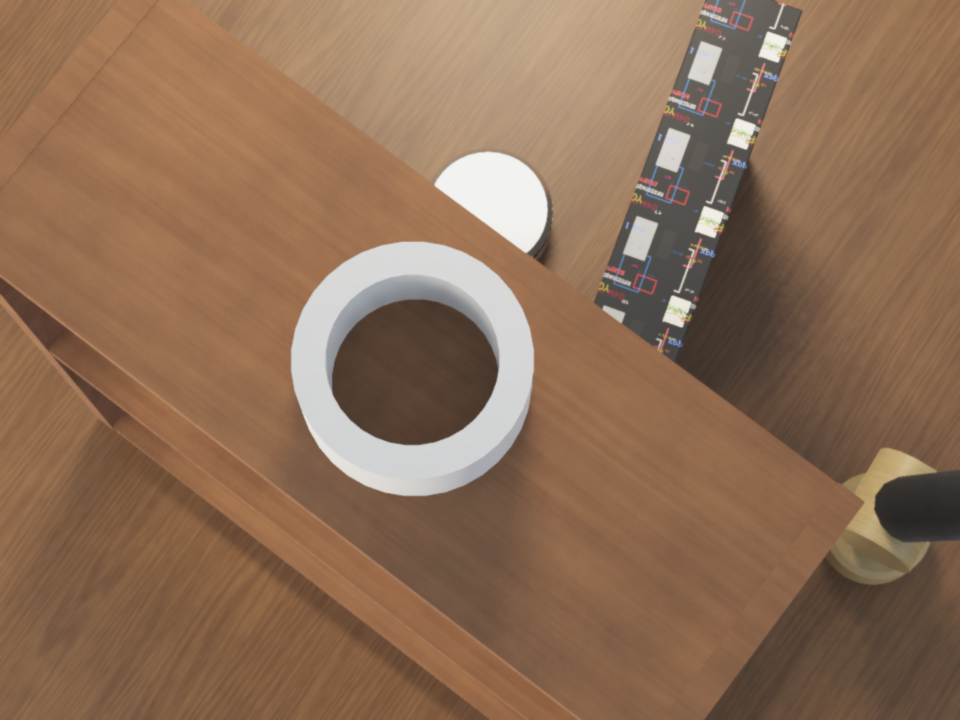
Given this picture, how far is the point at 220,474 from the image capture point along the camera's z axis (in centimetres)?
136.2

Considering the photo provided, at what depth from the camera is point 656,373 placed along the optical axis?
112.6 cm

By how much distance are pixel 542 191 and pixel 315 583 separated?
0.294m

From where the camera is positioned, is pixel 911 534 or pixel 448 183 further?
pixel 448 183

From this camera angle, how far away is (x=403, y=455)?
1070 mm

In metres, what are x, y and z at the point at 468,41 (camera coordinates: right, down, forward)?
(-0.008, -0.216, 1.681)

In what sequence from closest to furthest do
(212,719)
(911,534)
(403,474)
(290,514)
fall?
1. (403,474)
2. (290,514)
3. (911,534)
4. (212,719)

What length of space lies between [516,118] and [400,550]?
0.616 metres

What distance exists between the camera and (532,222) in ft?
5.313

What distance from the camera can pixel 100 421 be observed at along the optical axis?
1.629 metres

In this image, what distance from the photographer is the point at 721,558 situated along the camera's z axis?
1.109 m

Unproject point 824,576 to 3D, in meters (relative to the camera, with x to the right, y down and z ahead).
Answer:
(0.223, 0.140, 1.607)

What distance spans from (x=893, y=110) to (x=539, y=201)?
0.253m

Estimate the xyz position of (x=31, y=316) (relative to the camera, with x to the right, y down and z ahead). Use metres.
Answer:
(-0.237, -0.023, 1.309)

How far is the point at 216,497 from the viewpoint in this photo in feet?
5.262

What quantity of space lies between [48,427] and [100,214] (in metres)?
0.511

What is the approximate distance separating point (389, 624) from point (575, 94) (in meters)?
0.379

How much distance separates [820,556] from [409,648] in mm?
524

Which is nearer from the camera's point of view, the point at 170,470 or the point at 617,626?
the point at 617,626

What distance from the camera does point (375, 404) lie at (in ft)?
3.684

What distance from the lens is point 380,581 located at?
1.350 metres

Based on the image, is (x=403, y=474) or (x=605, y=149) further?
(x=605, y=149)

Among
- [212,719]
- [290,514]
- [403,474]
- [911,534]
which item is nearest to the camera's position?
[403,474]
